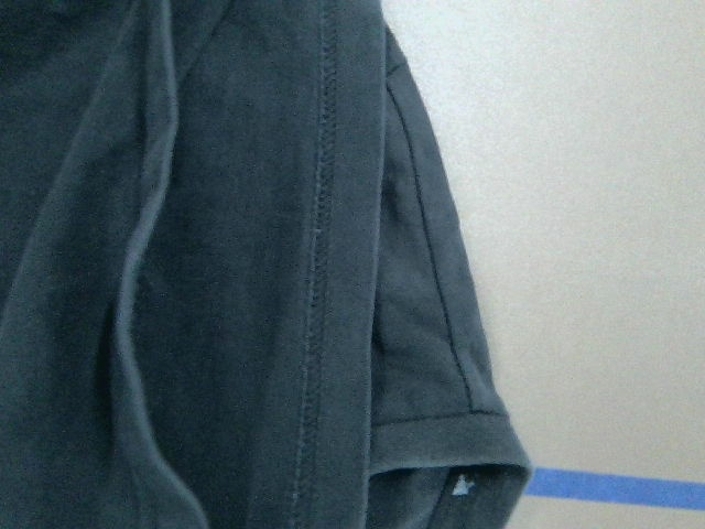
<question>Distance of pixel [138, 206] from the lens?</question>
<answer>Maybe 15.3 cm.</answer>
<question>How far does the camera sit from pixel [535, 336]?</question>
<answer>About 18.3 cm from the camera.</answer>
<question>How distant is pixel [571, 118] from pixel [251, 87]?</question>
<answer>Estimated: 12.1 cm.</answer>
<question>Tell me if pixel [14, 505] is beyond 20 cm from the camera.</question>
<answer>No</answer>
